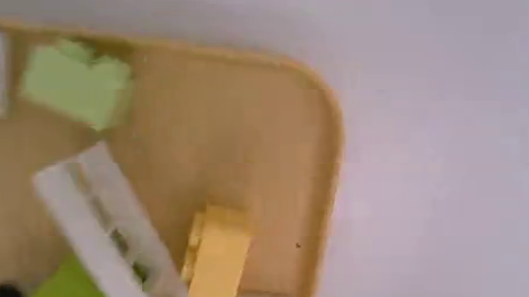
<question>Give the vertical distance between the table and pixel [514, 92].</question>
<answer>0 mm</answer>
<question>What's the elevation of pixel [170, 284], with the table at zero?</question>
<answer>21 mm</answer>
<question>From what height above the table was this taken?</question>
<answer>205 mm</answer>
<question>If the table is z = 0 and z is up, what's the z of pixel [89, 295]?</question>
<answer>33 mm</answer>
